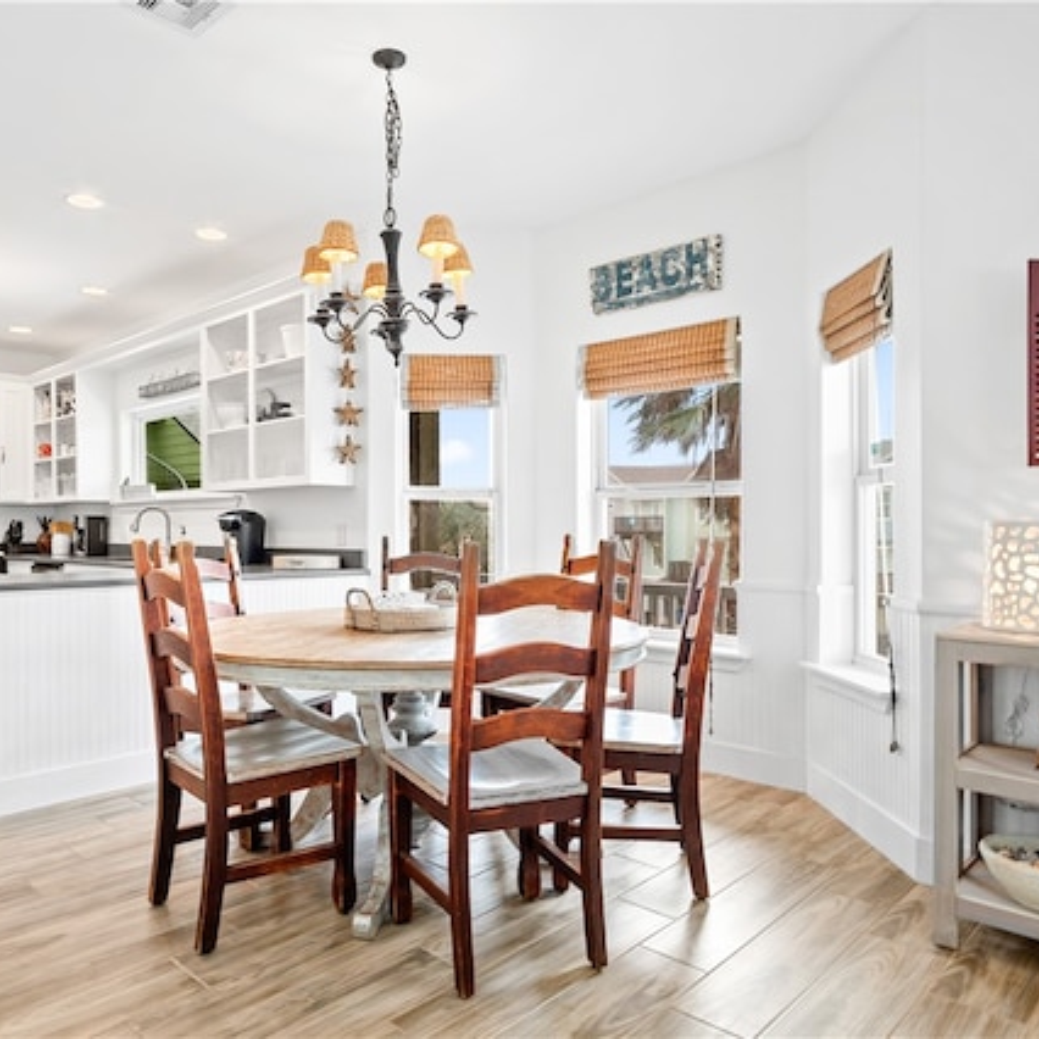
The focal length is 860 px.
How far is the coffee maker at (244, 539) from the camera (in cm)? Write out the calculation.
Edges: (243, 509), (243, 567)
Physical size ~ 34.0 cm
Size in the image = 567 - 509 = 58 px
Depth = focal length * physical size / size in the image = 860 * 34.0 / 58 = 504.1 cm
